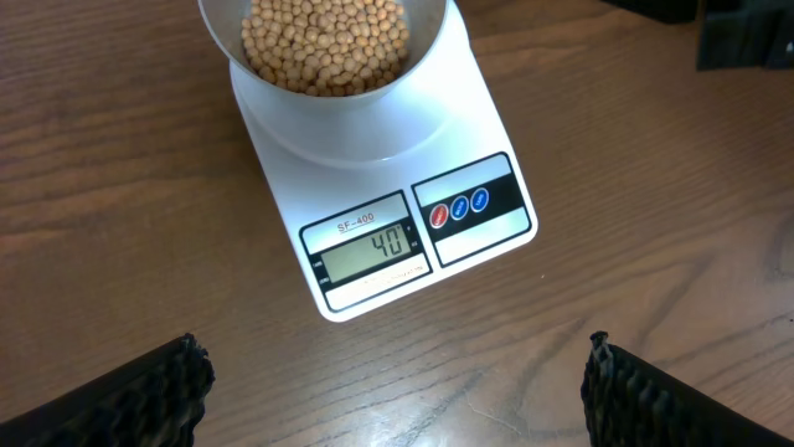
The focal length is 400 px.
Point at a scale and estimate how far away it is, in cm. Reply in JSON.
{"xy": [489, 124], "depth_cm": 26.1}
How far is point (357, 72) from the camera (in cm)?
22.6
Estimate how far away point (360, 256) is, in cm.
24.5
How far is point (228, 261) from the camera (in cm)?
25.1
